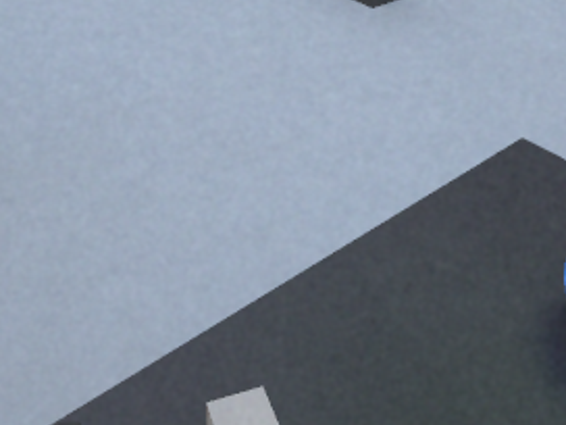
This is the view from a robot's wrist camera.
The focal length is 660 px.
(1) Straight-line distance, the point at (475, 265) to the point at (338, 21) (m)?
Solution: That's roughly 2.073m.
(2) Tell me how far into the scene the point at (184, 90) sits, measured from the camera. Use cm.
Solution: Depth: 206.3cm.
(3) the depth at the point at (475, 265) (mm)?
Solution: Estimated at 634mm.
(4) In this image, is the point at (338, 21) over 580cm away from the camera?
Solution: no
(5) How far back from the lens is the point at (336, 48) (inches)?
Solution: I'd say 92.8in.
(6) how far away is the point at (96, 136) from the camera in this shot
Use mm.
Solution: 1839mm or so.
